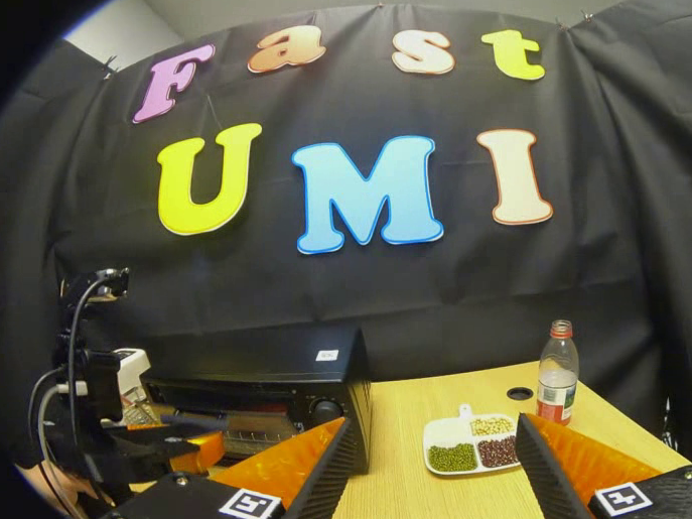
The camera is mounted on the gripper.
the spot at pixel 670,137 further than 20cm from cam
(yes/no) yes
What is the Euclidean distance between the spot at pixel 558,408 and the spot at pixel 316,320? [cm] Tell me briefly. Around 53.9cm, point to point.
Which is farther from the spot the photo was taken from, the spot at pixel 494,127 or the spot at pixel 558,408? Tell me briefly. Farther: the spot at pixel 494,127
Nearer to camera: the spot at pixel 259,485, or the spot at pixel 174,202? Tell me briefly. Going with the spot at pixel 259,485.
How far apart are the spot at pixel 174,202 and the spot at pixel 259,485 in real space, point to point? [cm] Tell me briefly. 88.9cm
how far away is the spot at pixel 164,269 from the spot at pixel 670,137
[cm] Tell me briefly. Around 139.0cm, point to point.
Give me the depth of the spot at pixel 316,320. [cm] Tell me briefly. Looks like 73.2cm.
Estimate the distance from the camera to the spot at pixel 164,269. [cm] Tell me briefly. About 80.3cm.
